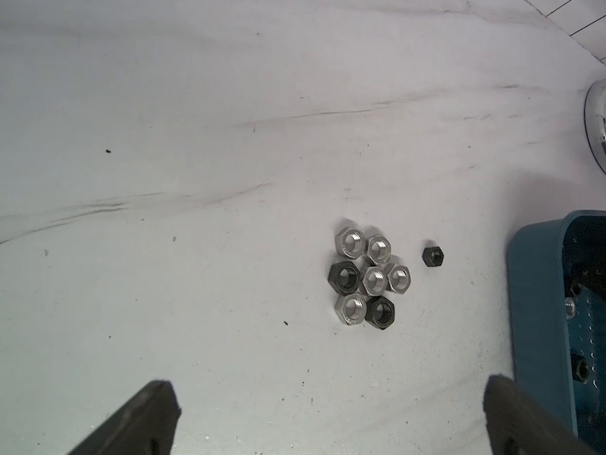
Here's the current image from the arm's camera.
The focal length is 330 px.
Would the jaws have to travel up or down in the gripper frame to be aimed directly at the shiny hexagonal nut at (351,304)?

Down.

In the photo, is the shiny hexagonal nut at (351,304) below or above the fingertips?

Above.

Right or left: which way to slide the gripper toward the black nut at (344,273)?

Right.

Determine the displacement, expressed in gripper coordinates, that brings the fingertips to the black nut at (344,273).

0.025 m right, 0.089 m down, 0.165 m forward.

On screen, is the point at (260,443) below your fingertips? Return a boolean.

True.

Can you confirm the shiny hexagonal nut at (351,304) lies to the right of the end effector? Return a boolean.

True

